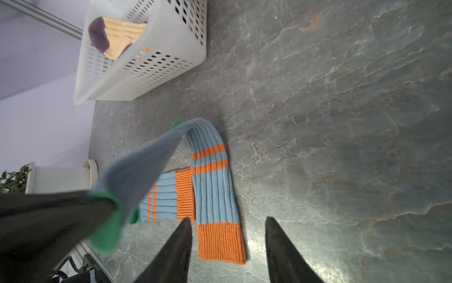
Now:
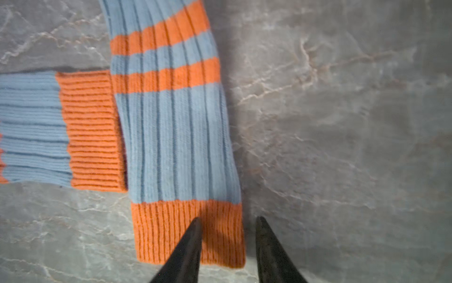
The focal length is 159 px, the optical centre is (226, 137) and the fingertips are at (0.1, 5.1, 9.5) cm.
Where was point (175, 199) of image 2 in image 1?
[213, 222]
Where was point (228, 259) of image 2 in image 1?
[236, 258]
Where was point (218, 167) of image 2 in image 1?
[227, 204]
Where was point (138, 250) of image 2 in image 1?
[199, 251]
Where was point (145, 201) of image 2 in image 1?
[201, 223]
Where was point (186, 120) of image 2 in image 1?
[216, 183]
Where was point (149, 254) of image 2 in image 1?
[203, 254]
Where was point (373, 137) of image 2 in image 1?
[291, 181]
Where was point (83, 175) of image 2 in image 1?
[180, 213]
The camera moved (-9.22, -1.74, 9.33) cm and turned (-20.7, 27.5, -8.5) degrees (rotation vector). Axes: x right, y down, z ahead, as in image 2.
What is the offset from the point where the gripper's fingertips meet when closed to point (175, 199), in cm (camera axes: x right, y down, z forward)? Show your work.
Match in image 1: (213, 222)
Lens distortion: small
Without the rotation = (213, 222) rotated by (20.7, -27.5, 8.5) degrees = (123, 157)
Disparity in x = 123 - 175 = -52 px
Pixels from centre = 123 - 226 = -103 px
Depth = (focal length · move right - pixels from centre · move ahead) / disparity = (159 · (-9.22) - (-103) · 9.33) / (-52) = (-1465.98 - (-960.99)) / (-52) = -504.99 / (-52) = 9.7 cm
Right of the camera ≈ -3.2 cm
Down from the camera ≈ 3.5 cm
Offset = (right, down, depth) - fingertips = (-3.2, 3.5, 9.7) - (0.1, 5.1, 9.5) = (-3.3, -1.6, 0.2) cm
If I closed now, would that point be between the fingertips? maybe
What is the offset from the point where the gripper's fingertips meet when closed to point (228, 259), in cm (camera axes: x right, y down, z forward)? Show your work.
Match in image 1: (236, 258)
Lens distortion: small
Without the rotation = (236, 258) rotated by (20.7, -27.5, 8.5) degrees = (147, 186)
Disparity in x = 147 - 228 = -81 px
Pixels from centre = 147 - 226 = -79 px
Depth = (focal length · move right - pixels from centre · move ahead) / disparity = (159 · (-9.22) - (-79) · 9.33) / (-81) = (-1465.98 - (-737.07)) / (-81) = -728.91 / (-81) = 9.0 cm
Right of the camera ≈ 0.1 cm
Down from the camera ≈ 6.5 cm
Offset = (right, down, depth) - fingertips = (0.1, 6.5, 9.0) - (0.1, 5.1, 9.5) = (0.0, 1.4, -0.5) cm
If I closed now, would that point be between the fingertips? maybe
